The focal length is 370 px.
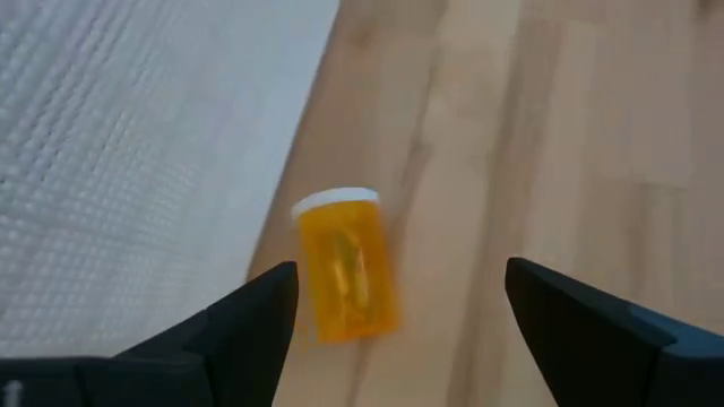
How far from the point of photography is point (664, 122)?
18.0 centimetres

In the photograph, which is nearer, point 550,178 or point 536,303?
point 536,303

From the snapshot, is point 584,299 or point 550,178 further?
point 550,178

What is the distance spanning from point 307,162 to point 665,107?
19.0 centimetres

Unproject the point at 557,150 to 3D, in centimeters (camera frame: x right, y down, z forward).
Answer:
(9.8, -2.9, 18.6)

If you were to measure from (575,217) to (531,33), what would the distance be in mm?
115

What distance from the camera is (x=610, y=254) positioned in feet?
0.54

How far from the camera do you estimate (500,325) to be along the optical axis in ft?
0.54

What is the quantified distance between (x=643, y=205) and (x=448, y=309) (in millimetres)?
103

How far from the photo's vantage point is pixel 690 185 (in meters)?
0.17

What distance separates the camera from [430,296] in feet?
0.57

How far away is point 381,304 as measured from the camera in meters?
0.17

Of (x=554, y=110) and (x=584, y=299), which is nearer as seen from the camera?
(x=584, y=299)

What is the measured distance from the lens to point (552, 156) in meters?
0.19

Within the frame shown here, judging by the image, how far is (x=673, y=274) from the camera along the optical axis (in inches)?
6.11

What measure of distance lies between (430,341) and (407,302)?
0.02 metres

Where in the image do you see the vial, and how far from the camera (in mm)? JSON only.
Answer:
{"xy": [344, 277], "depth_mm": 165}

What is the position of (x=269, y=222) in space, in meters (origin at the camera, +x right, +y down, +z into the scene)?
(-0.054, 0.009, 0.207)
